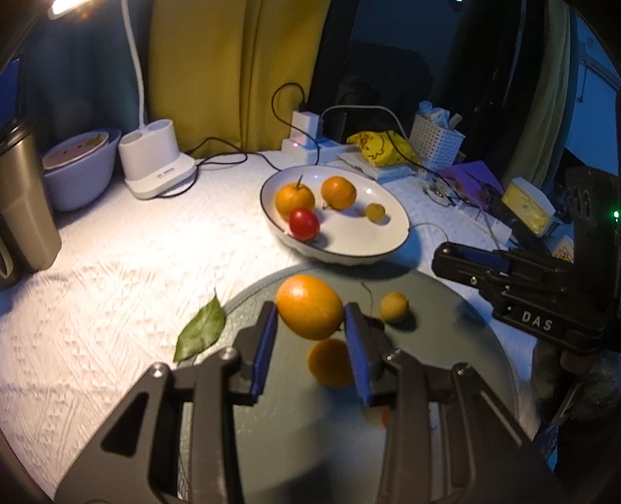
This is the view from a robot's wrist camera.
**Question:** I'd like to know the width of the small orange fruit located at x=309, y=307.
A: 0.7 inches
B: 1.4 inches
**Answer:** B

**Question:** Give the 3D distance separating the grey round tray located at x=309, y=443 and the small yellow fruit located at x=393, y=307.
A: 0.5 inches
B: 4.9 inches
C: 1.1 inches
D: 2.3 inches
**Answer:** B

